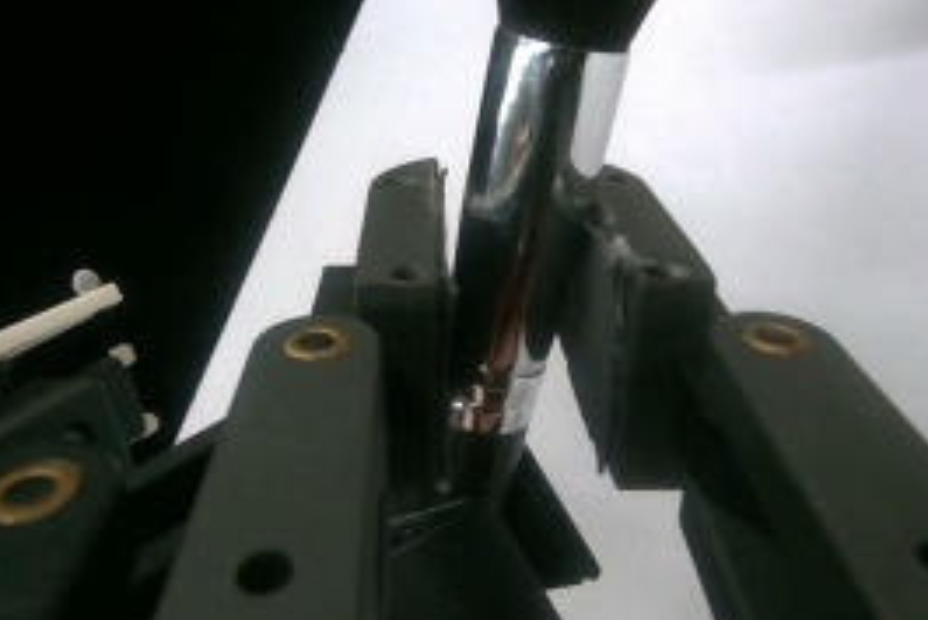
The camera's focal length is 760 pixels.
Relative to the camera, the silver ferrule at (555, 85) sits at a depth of 9cm.
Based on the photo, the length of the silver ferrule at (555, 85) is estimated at 5cm.
